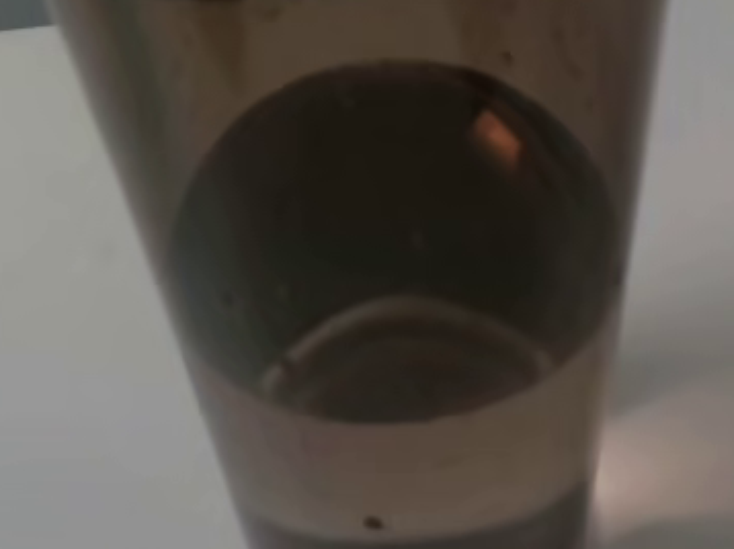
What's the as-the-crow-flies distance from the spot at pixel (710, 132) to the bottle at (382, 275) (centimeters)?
~20.4 cm
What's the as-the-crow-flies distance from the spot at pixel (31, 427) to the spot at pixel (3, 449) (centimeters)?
~0.8 cm
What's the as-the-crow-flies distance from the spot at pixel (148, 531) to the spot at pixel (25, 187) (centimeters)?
~11.0 cm
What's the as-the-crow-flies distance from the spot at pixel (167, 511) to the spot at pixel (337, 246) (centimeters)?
~13.3 cm
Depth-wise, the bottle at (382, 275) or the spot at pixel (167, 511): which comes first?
The bottle at (382, 275)
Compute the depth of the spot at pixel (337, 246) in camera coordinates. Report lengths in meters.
~0.147 m
